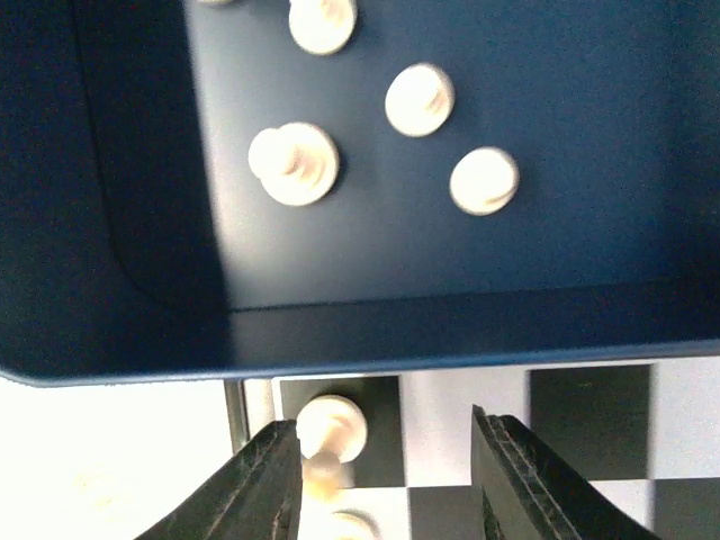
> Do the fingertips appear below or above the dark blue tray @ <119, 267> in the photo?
below
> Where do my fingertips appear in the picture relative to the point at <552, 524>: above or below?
above
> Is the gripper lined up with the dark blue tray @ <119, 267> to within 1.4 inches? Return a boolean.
false
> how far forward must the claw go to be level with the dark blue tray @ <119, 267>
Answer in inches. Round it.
approximately 2 inches
